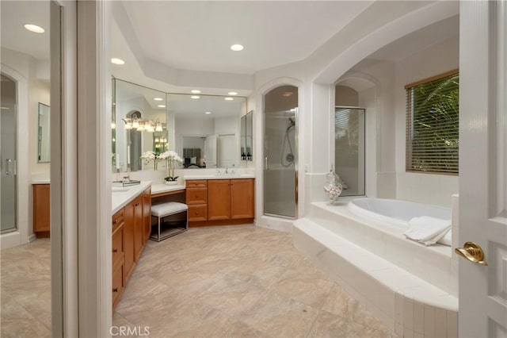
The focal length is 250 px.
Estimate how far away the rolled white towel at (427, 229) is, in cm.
186.7
